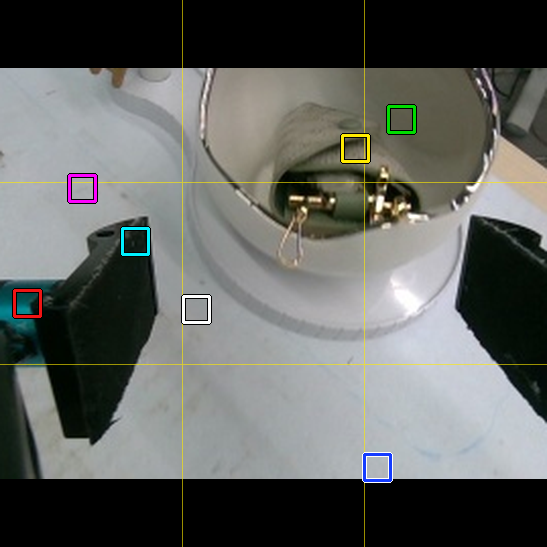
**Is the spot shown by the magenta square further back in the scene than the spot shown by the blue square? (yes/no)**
Yes

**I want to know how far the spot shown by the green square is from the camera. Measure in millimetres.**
226

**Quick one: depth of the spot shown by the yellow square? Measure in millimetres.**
198

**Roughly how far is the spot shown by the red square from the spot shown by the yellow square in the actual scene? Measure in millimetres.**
156

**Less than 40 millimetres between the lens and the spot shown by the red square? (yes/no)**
No

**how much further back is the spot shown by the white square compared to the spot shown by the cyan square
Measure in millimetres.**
130

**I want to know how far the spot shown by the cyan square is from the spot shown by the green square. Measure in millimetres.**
177

